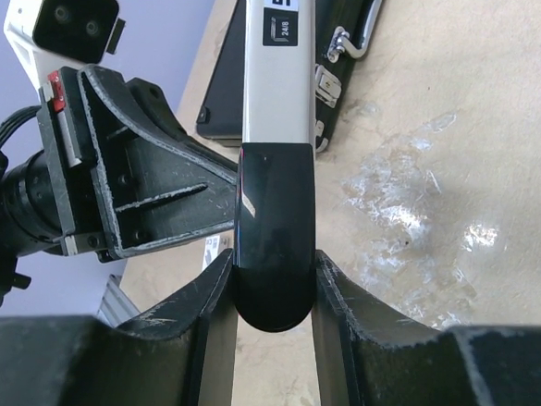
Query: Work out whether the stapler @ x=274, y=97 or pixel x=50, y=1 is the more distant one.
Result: pixel x=50, y=1
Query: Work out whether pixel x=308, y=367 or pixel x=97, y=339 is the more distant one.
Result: pixel x=308, y=367
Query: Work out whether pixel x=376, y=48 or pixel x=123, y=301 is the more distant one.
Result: pixel x=123, y=301
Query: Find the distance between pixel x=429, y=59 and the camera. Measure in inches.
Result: 12.4 inches
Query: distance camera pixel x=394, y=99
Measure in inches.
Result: 13.0 inches
